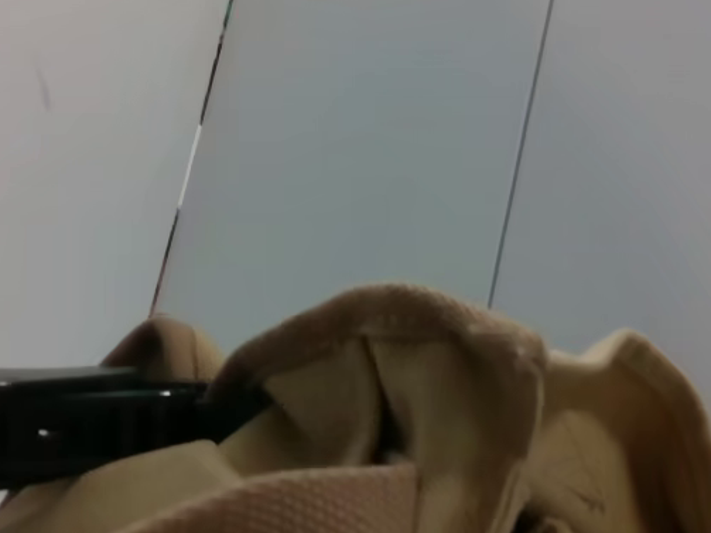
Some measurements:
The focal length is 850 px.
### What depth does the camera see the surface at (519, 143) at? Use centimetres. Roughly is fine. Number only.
66

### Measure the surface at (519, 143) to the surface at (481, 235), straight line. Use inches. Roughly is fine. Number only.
3

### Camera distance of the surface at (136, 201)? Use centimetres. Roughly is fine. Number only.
87

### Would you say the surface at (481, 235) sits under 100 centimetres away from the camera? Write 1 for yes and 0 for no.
1

